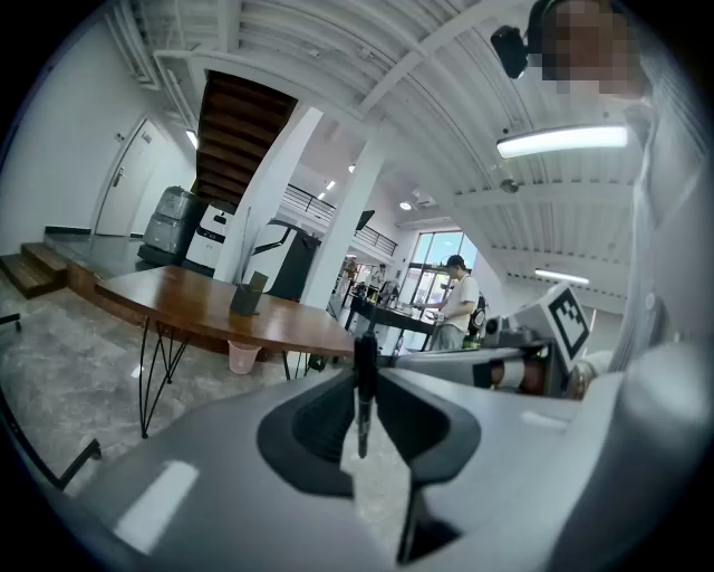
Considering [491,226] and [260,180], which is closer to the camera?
[260,180]

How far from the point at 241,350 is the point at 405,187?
7330 mm

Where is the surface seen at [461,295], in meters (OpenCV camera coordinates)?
(0.955, 0.086, 1.430)

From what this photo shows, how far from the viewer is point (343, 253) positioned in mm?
1558

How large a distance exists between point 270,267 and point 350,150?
626.5 centimetres

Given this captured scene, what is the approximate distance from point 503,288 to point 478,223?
3.141 meters

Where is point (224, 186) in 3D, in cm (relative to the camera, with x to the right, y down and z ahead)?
(-226.1, -169.5, 214.5)

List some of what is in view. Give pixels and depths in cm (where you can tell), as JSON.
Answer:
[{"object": "black marker", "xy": [363, 384]}, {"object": "person", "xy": [455, 301], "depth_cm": 147.1}, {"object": "pen holder", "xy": [245, 296], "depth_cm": 55.5}]

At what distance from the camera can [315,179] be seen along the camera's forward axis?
20.696 ft

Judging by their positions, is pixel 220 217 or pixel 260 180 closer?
pixel 260 180

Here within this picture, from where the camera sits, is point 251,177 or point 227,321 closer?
point 227,321

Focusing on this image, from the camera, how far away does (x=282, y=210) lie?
602.9 cm

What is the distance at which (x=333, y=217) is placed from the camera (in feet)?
5.236

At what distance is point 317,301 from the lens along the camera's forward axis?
151.7 centimetres

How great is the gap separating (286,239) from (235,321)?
141.5 cm

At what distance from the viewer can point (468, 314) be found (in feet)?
4.534

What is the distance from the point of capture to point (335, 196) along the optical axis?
694.5 cm

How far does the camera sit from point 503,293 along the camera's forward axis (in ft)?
14.409
